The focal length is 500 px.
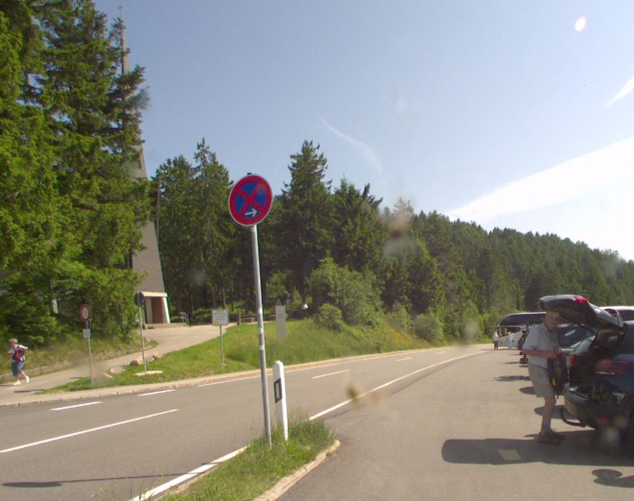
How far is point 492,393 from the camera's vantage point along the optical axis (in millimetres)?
11132

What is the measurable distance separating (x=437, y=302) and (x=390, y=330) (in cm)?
1904

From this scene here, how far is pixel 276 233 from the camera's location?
68.1m

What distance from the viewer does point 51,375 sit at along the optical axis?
21.5 metres

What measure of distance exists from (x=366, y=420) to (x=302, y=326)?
109 ft

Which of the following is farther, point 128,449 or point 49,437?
point 49,437

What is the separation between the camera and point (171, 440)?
7203 millimetres

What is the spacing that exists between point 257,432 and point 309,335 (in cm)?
3014

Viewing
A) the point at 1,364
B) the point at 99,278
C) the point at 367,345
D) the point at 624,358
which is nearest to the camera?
the point at 624,358

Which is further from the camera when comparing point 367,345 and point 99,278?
point 367,345

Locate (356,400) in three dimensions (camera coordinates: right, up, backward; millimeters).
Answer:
(896, -3295, -10768)

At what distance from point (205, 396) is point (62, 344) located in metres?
14.2

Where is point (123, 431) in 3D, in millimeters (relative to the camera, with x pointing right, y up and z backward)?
(-3189, -2984, -8347)

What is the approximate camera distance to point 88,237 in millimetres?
26089

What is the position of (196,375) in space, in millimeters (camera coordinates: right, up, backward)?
(-5149, -5404, -21875)

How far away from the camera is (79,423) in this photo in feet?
31.0

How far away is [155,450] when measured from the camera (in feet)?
21.6

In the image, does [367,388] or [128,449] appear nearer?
[128,449]

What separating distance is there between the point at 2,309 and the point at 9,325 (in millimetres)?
1825

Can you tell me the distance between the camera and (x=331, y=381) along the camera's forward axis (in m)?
16.0

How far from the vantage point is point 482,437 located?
258 inches

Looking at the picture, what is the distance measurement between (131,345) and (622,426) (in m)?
28.1

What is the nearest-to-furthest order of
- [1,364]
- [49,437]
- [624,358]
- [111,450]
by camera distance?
[624,358] → [111,450] → [49,437] → [1,364]
